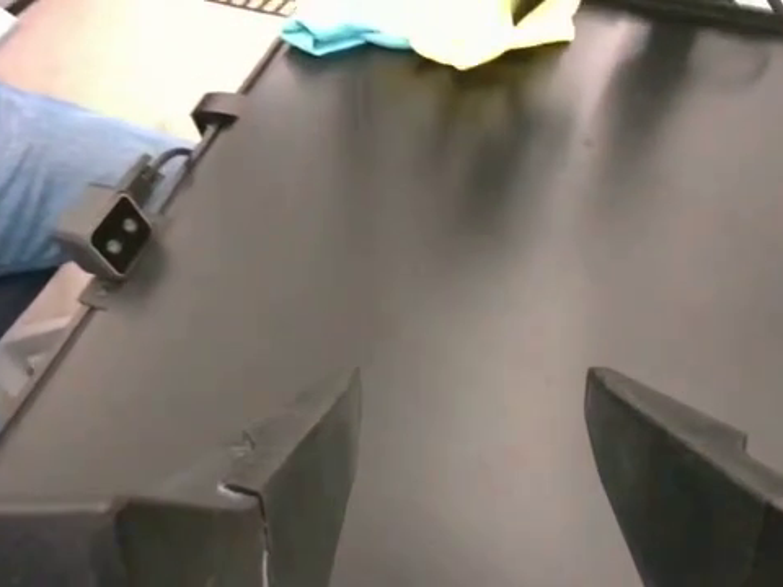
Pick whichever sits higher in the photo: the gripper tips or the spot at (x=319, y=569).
The gripper tips are higher in the photo.
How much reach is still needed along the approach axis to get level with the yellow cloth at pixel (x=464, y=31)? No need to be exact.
15 in more.
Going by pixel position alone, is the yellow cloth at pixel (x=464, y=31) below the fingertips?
No.
